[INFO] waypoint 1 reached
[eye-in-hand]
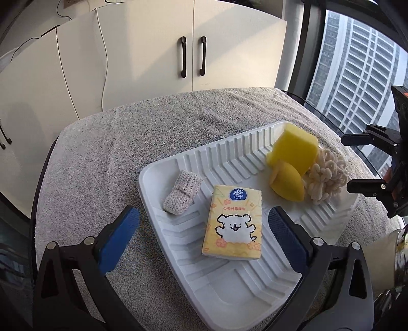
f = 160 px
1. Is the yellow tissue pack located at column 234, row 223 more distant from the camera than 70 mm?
Yes.
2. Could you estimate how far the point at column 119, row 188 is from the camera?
185 mm.
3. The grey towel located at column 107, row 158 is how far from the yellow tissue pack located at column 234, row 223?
208 mm.
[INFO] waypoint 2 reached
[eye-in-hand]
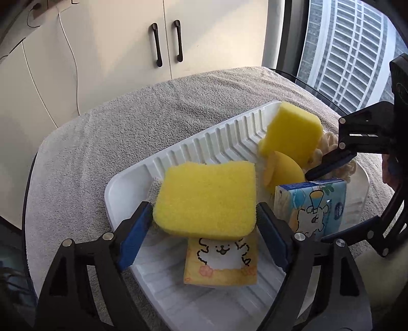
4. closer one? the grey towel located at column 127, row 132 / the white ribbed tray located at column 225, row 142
The white ribbed tray.
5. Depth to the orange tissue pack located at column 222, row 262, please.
93 mm.
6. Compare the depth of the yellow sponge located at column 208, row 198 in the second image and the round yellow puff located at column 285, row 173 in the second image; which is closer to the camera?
The yellow sponge.
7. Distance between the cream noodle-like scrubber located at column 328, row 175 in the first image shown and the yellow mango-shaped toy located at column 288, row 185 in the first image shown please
63 mm.
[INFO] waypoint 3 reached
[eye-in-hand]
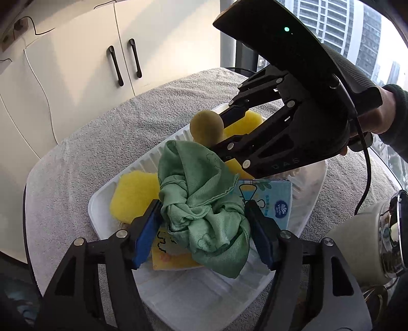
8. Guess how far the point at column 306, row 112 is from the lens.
82 mm.
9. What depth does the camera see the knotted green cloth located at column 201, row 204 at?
97 mm.
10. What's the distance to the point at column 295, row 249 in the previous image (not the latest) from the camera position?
60 mm.
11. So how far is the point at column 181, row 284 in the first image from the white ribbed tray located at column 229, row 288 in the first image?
53 mm.
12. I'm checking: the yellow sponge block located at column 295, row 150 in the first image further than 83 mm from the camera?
Yes.
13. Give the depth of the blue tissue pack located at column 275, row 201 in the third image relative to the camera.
133 mm.
